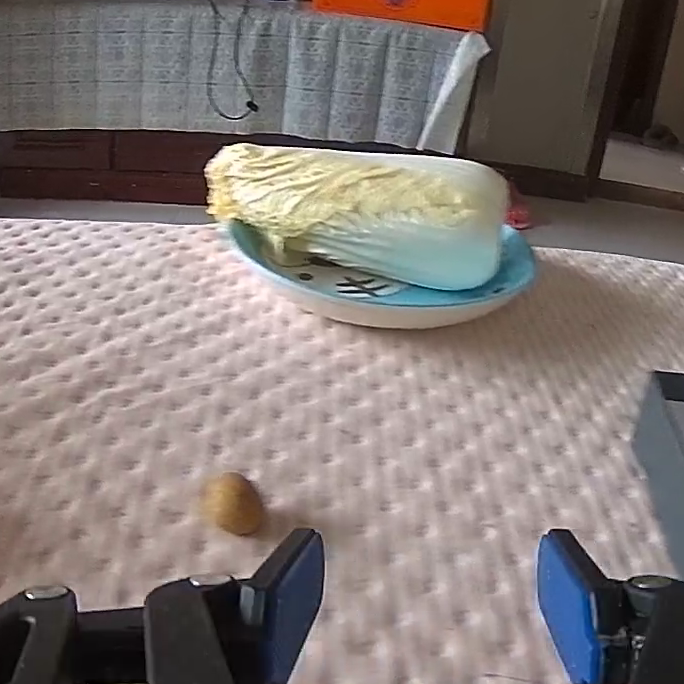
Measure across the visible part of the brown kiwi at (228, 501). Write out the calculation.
Actual size ≈ 2.8 cm
Edge pixels: (203, 491), (269, 518)
Apparent size = √((269 - 203)² + (518 - 491)²) = 71 px
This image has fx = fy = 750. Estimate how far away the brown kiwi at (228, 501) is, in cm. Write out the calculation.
Distance from the camera = focal length · actual size / apparent size = 750 · 2.8 / 71 = 29.6 cm
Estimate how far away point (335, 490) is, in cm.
31.5
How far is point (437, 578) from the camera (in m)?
0.281
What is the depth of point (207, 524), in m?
0.285
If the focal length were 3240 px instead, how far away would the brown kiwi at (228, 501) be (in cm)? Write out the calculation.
Distance from the camera = focal length · actual size / apparent size = 3240 · 2.8 / 71 = 127.8 cm
